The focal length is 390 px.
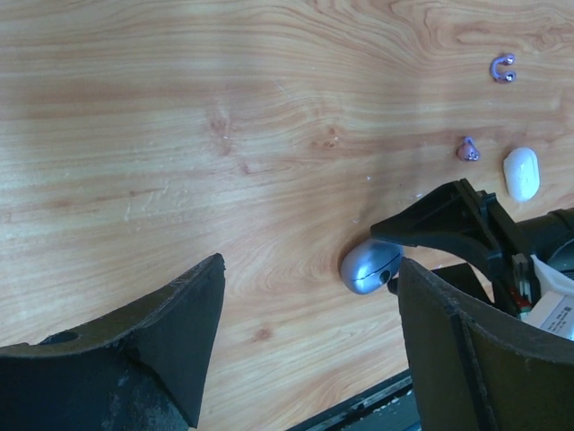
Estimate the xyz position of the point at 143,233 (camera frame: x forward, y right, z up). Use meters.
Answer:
(0.260, -0.093, -0.011)

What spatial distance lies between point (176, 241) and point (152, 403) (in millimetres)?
195

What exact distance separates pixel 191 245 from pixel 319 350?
0.170 m

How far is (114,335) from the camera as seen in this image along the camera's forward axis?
0.078 metres

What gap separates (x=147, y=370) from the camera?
0.264 ft

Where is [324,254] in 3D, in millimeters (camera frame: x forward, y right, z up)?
(338, 33, -34)

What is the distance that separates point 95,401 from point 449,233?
26.0 cm

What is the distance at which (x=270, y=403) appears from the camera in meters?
0.354

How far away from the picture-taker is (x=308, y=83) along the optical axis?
287 millimetres

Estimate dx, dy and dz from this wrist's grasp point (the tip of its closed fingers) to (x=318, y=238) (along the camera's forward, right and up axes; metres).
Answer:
(0.182, 0.018, -0.001)

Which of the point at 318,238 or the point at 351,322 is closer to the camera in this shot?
the point at 318,238

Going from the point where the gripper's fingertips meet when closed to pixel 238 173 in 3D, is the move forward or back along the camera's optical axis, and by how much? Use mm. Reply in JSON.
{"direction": "forward", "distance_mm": 132}

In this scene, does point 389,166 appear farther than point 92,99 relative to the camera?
Yes

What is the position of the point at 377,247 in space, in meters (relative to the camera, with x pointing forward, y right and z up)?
(0.337, 0.080, -0.028)

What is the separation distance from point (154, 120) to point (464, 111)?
29.3cm

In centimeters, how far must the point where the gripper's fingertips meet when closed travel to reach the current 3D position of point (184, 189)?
14.4

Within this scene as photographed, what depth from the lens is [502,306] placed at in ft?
0.849

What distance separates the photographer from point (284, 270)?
1.058 ft

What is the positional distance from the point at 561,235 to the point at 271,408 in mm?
281

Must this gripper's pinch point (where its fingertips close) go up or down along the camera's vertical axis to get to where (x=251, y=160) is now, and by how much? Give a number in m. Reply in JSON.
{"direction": "up", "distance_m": 0.059}

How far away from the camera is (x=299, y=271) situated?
1.082 ft

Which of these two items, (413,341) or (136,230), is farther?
(136,230)

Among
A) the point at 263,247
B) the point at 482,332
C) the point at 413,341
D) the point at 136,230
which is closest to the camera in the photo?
the point at 482,332

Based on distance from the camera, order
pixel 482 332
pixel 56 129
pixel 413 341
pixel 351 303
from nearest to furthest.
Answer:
pixel 482 332 < pixel 413 341 < pixel 56 129 < pixel 351 303

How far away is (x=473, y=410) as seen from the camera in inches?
2.99

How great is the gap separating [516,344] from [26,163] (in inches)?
9.62

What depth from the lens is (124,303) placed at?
0.873ft
